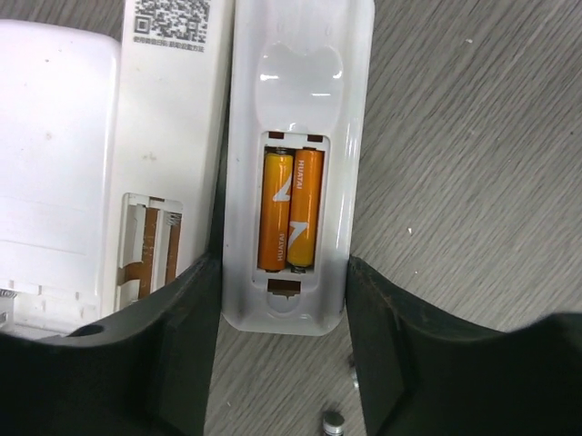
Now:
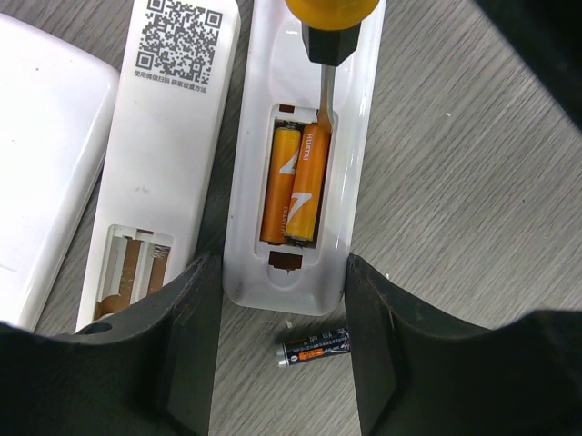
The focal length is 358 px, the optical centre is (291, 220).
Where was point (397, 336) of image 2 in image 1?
on the gripper
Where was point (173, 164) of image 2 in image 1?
[173, 129]
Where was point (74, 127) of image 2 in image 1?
[85, 104]
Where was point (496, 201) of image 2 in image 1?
[535, 136]
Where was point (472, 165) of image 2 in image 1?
[503, 98]
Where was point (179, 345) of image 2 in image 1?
on the gripper
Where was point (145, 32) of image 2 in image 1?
out of view
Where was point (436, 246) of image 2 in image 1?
[464, 193]
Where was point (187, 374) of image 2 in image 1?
on the gripper
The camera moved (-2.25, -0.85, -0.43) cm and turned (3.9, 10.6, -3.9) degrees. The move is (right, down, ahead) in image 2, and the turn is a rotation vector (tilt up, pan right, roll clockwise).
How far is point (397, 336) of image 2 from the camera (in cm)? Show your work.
In image 1: it moves with the camera, so can't triangulate
Estimated depth ≈ 7.6 cm
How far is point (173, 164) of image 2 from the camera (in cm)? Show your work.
In image 1: (173, 129)
Lens distortion: small
Corrected for the turn = (173, 129) rotated by (-3.9, -10.6, 3.9) degrees = (103, 138)
Parallax in x = 103 - 173 = -70 px
Pixels from centre = 103 - 291 = -188 px
Depth = (focal length * move right - pixels from centre * move ahead) / parallax = (358 * (-2.25) - (-188) * (-0.43)) / (-70) = (-805.5 - 80.84) / (-70) = -886.34 / (-70) = 12.7 cm
